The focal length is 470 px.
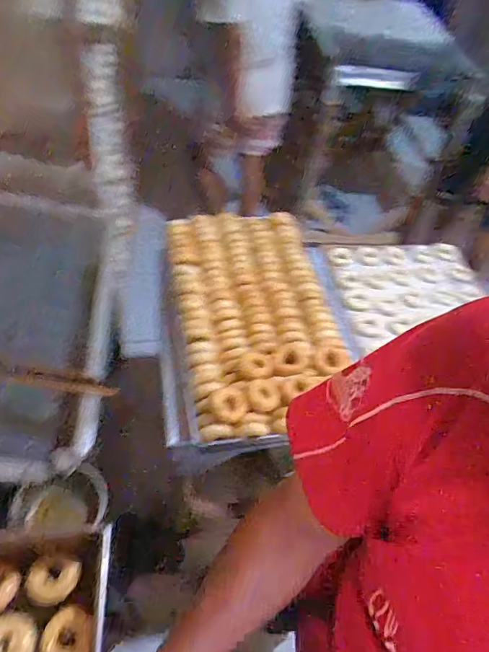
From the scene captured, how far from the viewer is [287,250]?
1.229 metres

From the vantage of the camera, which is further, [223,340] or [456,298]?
[456,298]

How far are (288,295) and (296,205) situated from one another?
4.604 feet

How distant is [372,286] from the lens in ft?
4.128

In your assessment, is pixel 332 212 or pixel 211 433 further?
pixel 332 212

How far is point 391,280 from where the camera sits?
1.281 m

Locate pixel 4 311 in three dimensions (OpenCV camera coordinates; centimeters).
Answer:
(-61.5, -3.8, 119.9)

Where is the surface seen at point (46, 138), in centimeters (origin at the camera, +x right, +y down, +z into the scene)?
(-51.1, -48.3, 120.6)

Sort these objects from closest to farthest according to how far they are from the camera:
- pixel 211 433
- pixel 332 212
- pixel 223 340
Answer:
pixel 211 433
pixel 223 340
pixel 332 212

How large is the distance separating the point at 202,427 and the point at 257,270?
1.467 feet

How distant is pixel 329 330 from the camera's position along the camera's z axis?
105.6 centimetres

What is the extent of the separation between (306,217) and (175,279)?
1.575m

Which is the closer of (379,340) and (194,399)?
(194,399)

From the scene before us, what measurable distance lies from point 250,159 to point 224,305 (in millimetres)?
1120

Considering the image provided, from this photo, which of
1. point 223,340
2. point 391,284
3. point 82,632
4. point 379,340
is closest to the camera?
point 82,632

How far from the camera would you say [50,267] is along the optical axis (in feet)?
3.950

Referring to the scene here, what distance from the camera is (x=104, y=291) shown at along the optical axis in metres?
1.270

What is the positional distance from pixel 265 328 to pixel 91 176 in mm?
785

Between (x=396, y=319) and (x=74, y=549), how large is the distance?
881mm

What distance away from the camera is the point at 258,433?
0.889 m

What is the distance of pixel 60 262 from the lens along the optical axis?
121.1cm

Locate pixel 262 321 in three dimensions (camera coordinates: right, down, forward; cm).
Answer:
(4.0, -1.1, 105.6)

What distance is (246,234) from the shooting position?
124.5 centimetres
